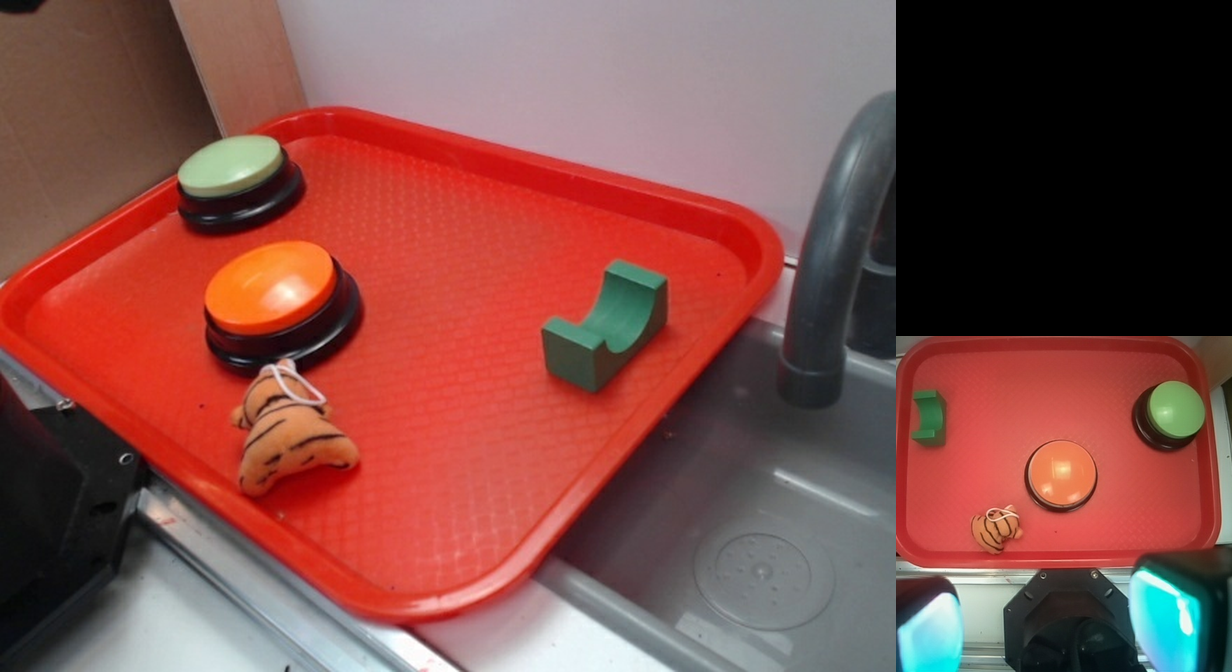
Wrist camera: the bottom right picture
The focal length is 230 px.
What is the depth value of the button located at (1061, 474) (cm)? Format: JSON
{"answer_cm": 26}
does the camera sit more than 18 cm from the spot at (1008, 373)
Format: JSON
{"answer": true}
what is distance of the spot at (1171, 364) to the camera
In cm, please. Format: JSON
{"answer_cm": 31}
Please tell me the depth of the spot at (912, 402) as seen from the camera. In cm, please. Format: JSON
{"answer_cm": 28}
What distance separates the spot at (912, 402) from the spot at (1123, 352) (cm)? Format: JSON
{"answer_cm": 29}
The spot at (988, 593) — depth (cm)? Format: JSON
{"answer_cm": 28}
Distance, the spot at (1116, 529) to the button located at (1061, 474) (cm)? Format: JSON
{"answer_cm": 10}
